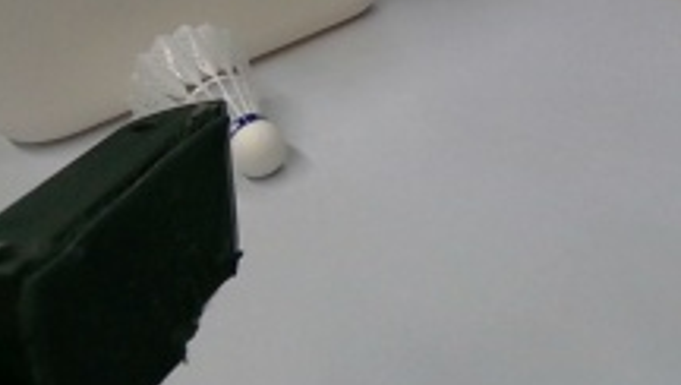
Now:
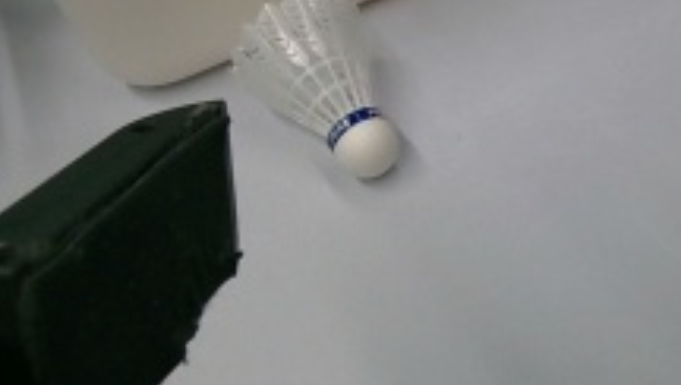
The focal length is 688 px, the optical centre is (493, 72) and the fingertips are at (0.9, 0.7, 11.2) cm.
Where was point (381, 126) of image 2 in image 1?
[266, 128]
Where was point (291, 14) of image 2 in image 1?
[182, 43]
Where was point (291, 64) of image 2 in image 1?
[183, 82]
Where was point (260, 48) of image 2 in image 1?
[153, 73]
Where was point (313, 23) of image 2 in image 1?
[203, 49]
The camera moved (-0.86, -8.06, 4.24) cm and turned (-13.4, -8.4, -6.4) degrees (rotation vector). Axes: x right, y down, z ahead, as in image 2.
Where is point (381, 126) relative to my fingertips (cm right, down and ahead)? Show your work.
Match in image 1: (266, 128)
Lens distortion: small
Without the rotation = (266, 128) rotated by (13.4, 8.4, 6.4) degrees = (376, -53)
Disparity in y = -53 − 126 = -179 px
Pixels from centre = -53 − 72 = -125 px
Depth = (focal length × move down − pixels from centre × move ahead) ÷ disparity = (688 × (-8.06) − (-125) × 4.24) ÷ (-179) = (-5545.28 − (-530)) ÷ (-179) = -5015.28 ÷ (-179) = 28.0 cm
Right of the camera = (x − centre x) × depth ÷ focal length = (381 − 493) × 28.0 ÷ 688 = -4.6 cm
Down from the camera = (y − centre y) × depth ÷ focal length = (126 − 72) × 28.0 ÷ 688 = 2.2 cm
Offset = (right, down, depth) − fingertips = (-4.6, 2.2, 28.0) − (0.9, 0.7, 11.2) = (-5.5, 1.5, 16.8) cm
If I closed now, would that point be between the fingertips? no
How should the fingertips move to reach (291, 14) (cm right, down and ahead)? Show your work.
Match in image 1: (182, 43)
Lens distortion: small
Without the rotation = (182, 43) rotated by (13.4, 8.4, 6.4) degrees = (300, -146)
Disparity in y = -146 − 14 = -160 px
Pixels from centre = -146 − 72 = -218 px
Depth = (focal length × move down − pixels from centre × move ahead) ÷ disparity = (688 × (-8.06) − (-218) × 4.24) ÷ (-160) = (-5545.28 − (-924.32)) ÷ (-160) = -4620.96 ÷ (-160) = 28.9 cm
Right of the camera = (x − centre x) × depth ÷ focal length = (291 − 493) × 28.9 ÷ 688 = -8.5 cm
Down from the camera = (y − centre y) × depth ÷ focal length = (14 − 72) × 28.9 ÷ 688 = -2.4 cm
Offset = (right, down, depth) − fingertips = (-8.5, -2.4, 28.9) − (0.9, 0.7, 11.2) = (-9.4, -3.1, 17.7) cm
If I closed now, would that point be between the fingertips? no
